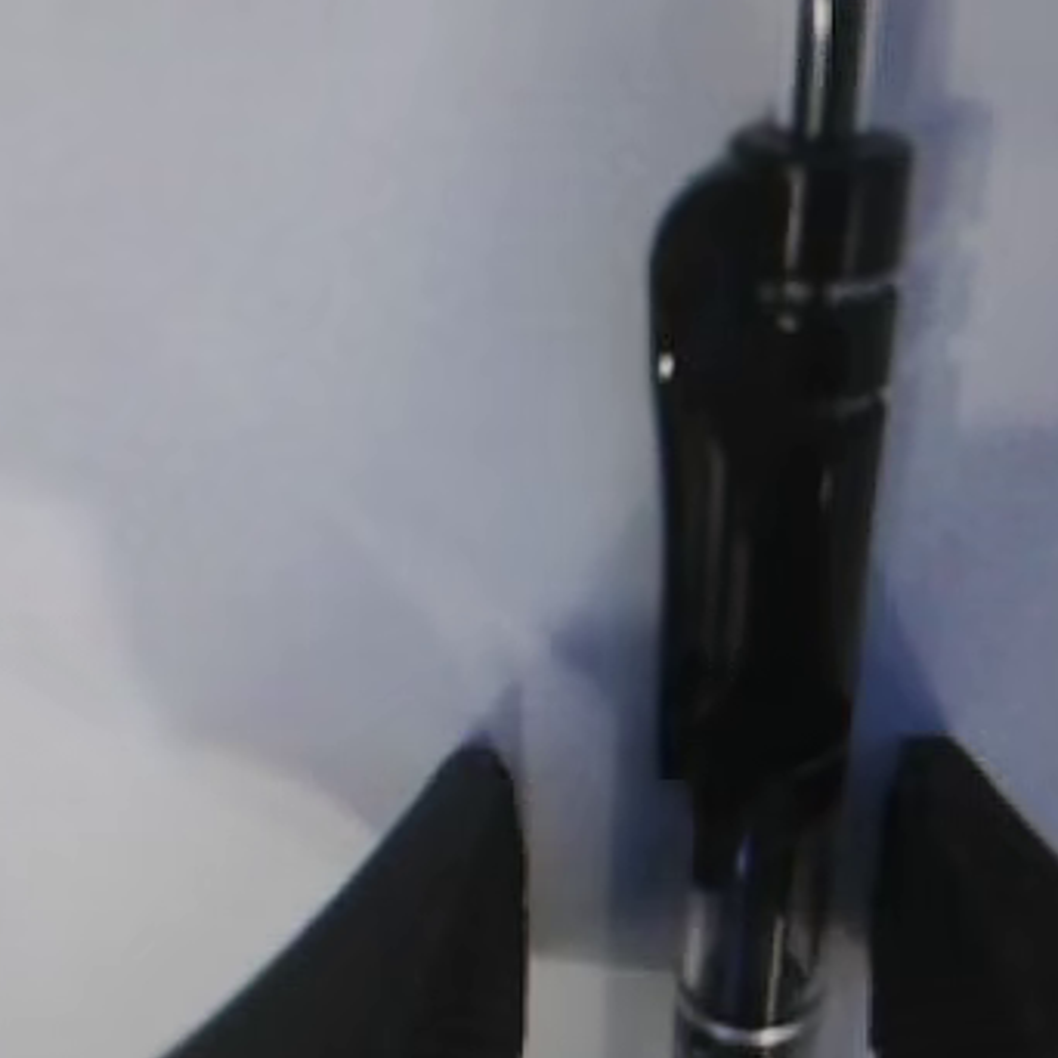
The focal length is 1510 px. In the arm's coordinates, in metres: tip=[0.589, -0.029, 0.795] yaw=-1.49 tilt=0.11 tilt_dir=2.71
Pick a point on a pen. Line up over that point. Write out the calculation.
Pen: pixel (778, 409)
Going straight down, the gripper lands at: (691, 793)
Error right in the picture ≈ 0.005 m
Error up in the picture ≈ 0.039 m
Picture right, in the arm's axes = (cos(yaw), sin(yaw)) = (cos(-1.49), sin(-1.49)) = (0.081, -0.997)
Picture up, in the arm's axes = (-sin(yaw), cos(yaw)) = (0.997, 0.081)
Move = error right · picture right + error up · picture up = 0.005 · (0.081, -0.997) + 0.039 · (0.997, 0.081) = (0.039, -0.002) m
Goal = tip + move = (0.589, -0.029) + (0.039, -0.002) = (0.628, -0.031) m
Distance to move = √(0.039² + (-0.002)²) = 0.039 m
Already lined up (within 0.02 m)? 0.039 ≥ 0.02, so no
